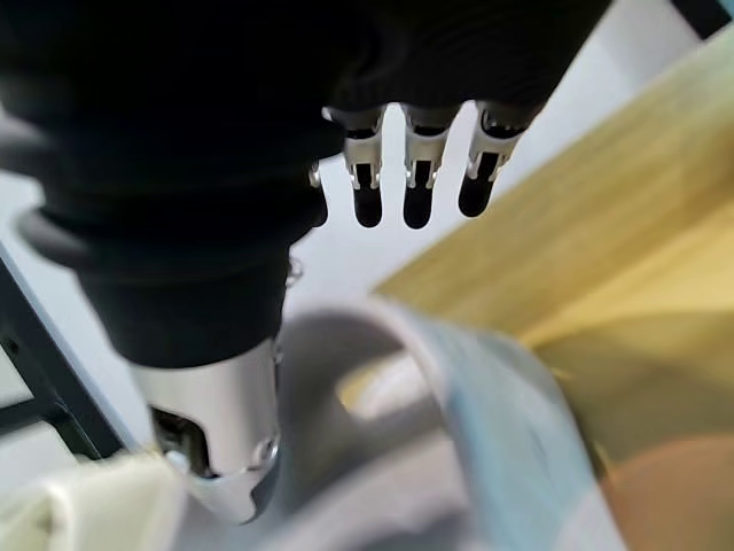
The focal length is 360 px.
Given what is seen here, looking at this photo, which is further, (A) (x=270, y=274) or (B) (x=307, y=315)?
(B) (x=307, y=315)

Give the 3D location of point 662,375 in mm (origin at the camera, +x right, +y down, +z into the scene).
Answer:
(143, 39, 165)

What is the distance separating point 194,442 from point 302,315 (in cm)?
7.3

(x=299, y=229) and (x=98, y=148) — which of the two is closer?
(x=98, y=148)

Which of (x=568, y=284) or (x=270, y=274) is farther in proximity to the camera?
(x=568, y=284)

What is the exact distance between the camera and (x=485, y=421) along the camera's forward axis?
0.332 ft

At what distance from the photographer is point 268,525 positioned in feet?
0.465

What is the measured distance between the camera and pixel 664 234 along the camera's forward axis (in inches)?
6.55

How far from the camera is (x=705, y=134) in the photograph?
0.154 m

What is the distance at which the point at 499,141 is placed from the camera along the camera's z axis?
0.120 m

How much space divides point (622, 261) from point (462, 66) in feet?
0.498

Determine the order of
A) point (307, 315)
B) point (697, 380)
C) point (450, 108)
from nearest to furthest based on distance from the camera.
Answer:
point (450, 108) < point (307, 315) < point (697, 380)

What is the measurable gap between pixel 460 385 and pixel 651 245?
0.137 metres

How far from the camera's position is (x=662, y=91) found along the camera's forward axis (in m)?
0.156

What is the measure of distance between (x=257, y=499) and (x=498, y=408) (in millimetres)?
74

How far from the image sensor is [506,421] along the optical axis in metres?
0.111

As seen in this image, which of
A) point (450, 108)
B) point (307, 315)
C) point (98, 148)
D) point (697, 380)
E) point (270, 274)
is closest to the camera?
point (98, 148)

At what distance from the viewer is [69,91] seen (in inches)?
1.42

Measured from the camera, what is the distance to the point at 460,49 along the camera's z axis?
2.50 inches

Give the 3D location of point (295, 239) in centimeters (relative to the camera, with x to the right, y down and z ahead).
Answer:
(-1.0, -0.9, 6.2)

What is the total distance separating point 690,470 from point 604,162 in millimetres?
133

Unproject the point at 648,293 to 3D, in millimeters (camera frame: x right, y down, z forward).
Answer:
(141, 1, 171)

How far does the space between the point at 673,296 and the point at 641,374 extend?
0.133 ft
